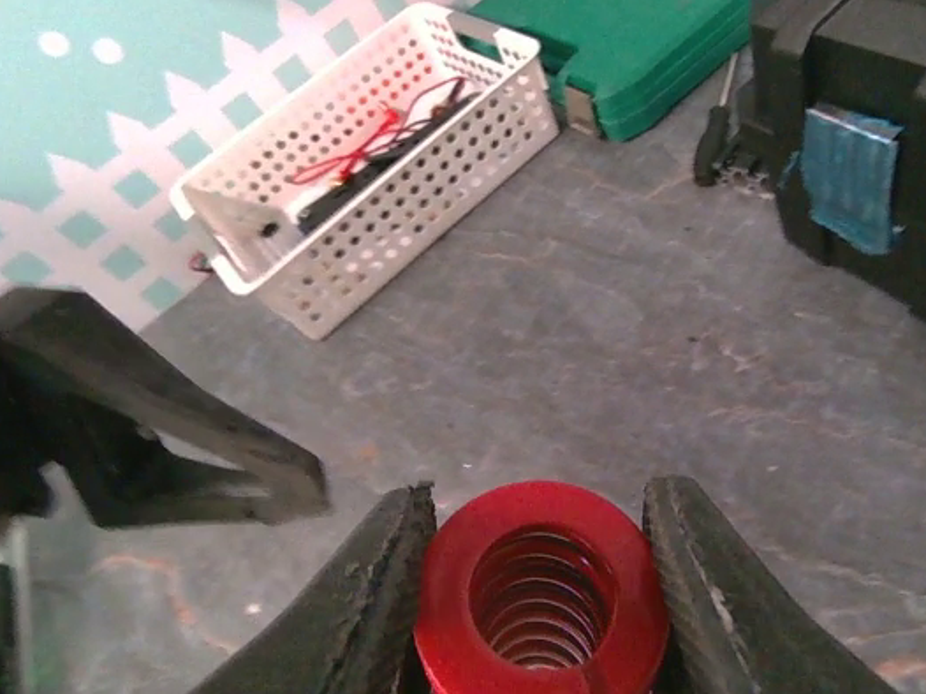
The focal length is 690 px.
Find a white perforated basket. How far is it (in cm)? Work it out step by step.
Location: (314, 280)
Endpoints: (223, 282), (514, 31)
Size in the image = √((514 − 223)² + (282 − 31)²) = 384 px
Actual size ≈ 29.6 cm
Depth = focal length × actual size ÷ size in the image = 690 × 29.6 ÷ 384 = 53.2 cm
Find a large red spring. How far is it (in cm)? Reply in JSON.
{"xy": [544, 615], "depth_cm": 10.0}
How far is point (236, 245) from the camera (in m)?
0.588
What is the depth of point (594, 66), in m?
0.528
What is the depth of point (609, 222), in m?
0.497
